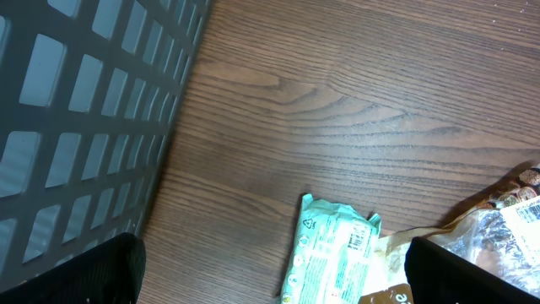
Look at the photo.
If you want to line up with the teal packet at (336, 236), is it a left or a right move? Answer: right
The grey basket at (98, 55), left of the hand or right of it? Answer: left
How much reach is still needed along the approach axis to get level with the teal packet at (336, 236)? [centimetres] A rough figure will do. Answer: roughly 13cm
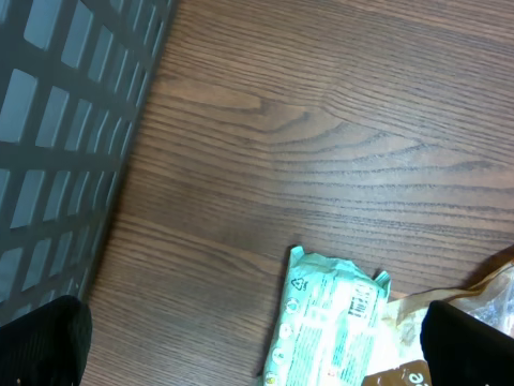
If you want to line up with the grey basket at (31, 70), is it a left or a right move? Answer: left
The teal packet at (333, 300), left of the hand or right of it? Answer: right
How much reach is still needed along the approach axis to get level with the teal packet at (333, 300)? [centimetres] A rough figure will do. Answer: roughly 13cm
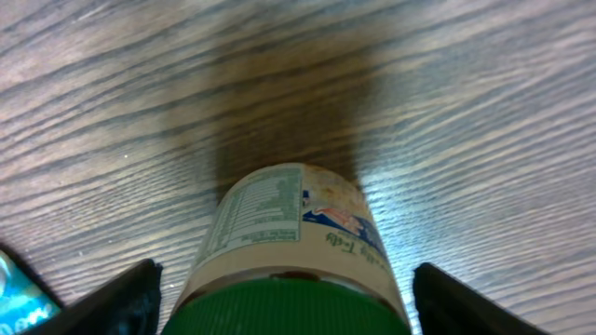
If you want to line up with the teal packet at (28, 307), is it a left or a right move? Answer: left
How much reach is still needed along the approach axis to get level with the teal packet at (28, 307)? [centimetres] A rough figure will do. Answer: roughly 3cm
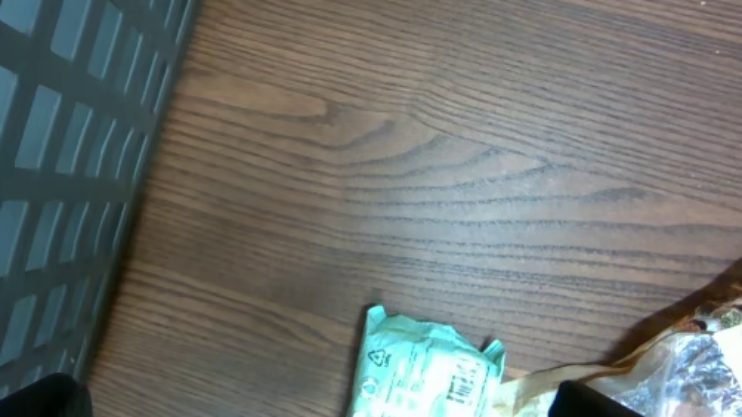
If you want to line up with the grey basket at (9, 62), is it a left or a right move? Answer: left
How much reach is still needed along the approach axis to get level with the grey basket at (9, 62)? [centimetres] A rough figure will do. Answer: roughly 7cm
